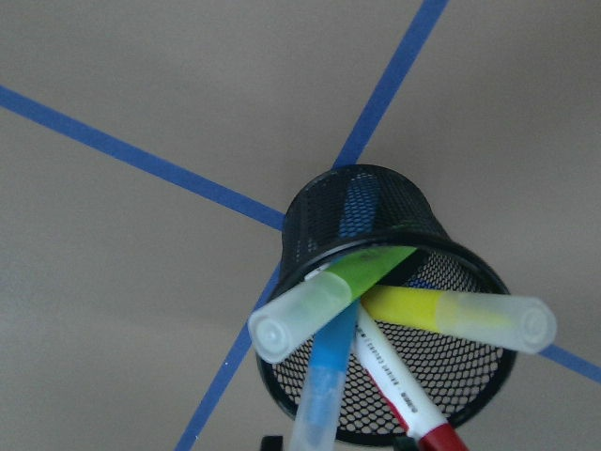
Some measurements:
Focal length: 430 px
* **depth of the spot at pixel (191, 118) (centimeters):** 21.4
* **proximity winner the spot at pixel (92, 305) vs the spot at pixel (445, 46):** spot at pixel (445, 46)
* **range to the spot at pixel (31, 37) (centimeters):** 20.1
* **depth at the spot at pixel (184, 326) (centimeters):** 26.2
